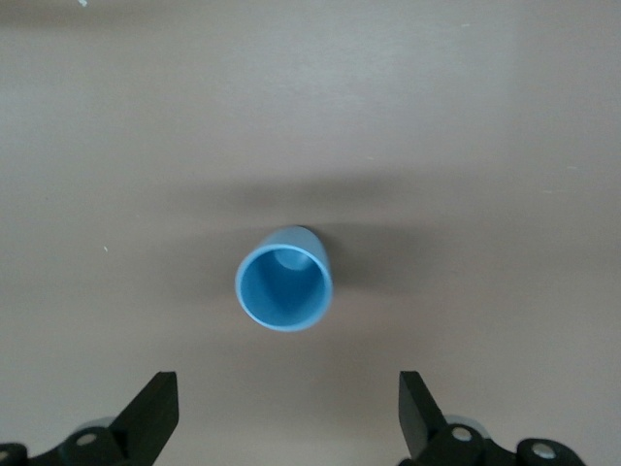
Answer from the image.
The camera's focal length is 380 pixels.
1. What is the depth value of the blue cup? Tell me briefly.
Around 15.7 inches.
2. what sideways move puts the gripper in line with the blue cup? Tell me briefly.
It comes to 0.8 inches to the left.
